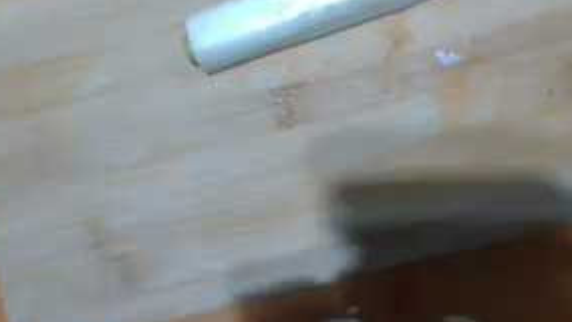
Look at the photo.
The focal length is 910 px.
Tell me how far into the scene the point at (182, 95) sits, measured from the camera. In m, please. 0.406 m
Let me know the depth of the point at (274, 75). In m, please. 0.403 m
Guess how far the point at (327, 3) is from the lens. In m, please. 0.382 m
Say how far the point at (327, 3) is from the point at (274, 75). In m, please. 0.042 m
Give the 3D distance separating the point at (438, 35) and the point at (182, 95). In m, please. 0.116 m
